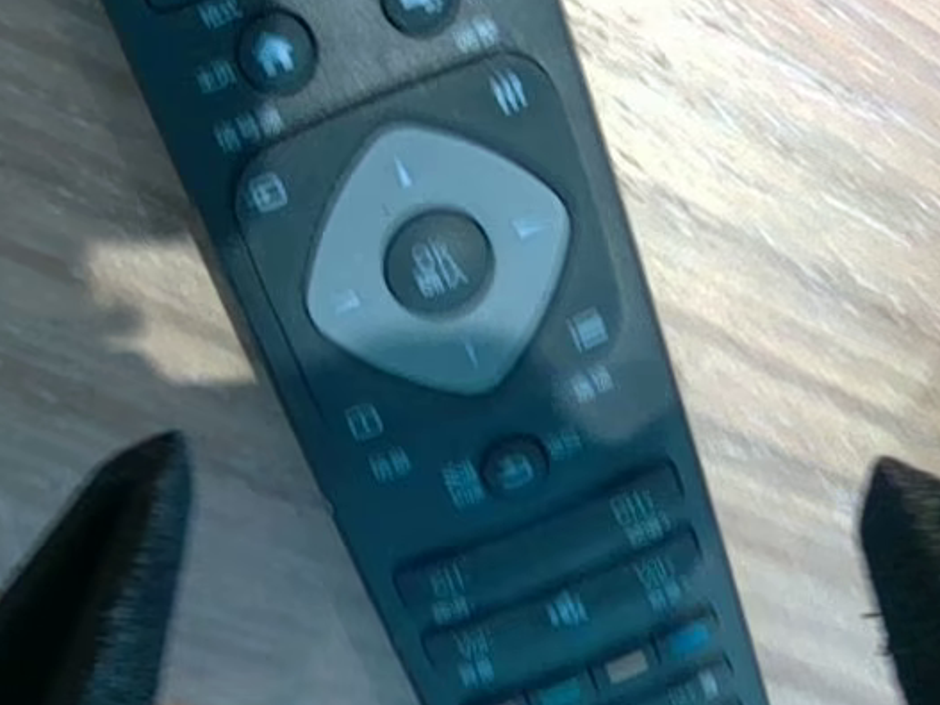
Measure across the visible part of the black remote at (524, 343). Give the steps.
Real size ≈ 4.8 cm
Edge pixels: (298, 438), (648, 292)
Size in pixels = √((648 - 298)² + (438 - 292)²) = 379 px
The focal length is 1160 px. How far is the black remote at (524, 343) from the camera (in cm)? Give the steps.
Distance from the camera = focal length · real size / size in pixels = 1160 · 4.8 / 379 = 14.7 cm
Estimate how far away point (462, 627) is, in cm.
15.7
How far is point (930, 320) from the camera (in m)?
0.174
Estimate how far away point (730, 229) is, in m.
0.165
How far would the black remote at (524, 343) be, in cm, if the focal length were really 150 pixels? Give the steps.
Distance from the camera = focal length · real size / size in pixels = 150 · 4.8 / 379 = 1.9 cm
